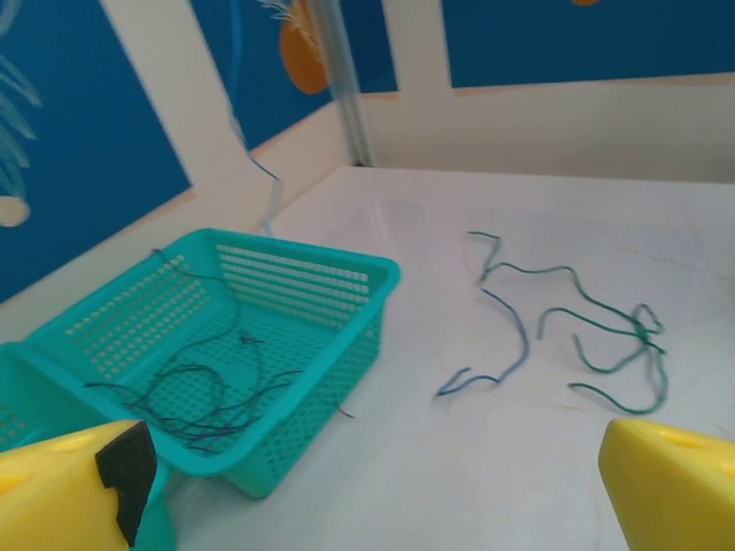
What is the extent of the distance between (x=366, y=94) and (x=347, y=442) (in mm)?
726

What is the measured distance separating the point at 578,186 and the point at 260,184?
20.82 inches

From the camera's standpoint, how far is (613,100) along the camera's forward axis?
0.677 meters

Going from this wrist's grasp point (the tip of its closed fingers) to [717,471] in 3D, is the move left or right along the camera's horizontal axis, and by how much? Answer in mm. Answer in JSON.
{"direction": "right", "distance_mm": 52}

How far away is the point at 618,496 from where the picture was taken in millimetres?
88

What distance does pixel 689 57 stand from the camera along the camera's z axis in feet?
1.960

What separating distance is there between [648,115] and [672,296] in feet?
1.112

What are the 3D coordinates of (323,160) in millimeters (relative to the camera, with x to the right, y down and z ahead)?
(-93, -237, 933)

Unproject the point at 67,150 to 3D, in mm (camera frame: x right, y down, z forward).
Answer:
(-375, -154, 557)

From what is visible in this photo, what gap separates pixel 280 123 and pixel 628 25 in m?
0.563

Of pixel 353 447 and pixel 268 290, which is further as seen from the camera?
pixel 268 290

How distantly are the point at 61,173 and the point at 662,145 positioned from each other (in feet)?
2.746

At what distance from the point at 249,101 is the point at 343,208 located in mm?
240

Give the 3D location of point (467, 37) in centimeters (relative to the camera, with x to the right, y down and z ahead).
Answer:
(16.5, -39.4, 74.3)

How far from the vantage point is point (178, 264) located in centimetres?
60.1

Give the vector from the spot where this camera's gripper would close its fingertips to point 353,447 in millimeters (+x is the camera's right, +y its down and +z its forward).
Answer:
(-15, 122, 318)

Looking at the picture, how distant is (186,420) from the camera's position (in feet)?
1.547

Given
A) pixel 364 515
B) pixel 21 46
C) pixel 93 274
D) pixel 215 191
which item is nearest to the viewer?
pixel 364 515

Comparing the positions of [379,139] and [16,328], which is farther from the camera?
[379,139]

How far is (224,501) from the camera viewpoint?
15.64 inches

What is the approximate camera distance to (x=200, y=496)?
15.97 inches

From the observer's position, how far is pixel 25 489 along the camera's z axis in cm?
6.6

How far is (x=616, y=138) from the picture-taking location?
70.5cm

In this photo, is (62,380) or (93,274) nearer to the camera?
(62,380)

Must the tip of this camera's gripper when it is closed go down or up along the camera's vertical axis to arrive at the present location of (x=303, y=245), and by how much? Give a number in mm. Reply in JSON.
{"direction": "up", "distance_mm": 69}

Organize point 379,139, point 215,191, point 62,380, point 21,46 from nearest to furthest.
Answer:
1. point 62,380
2. point 21,46
3. point 215,191
4. point 379,139

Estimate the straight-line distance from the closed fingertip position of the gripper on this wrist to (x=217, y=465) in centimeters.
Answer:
24.3
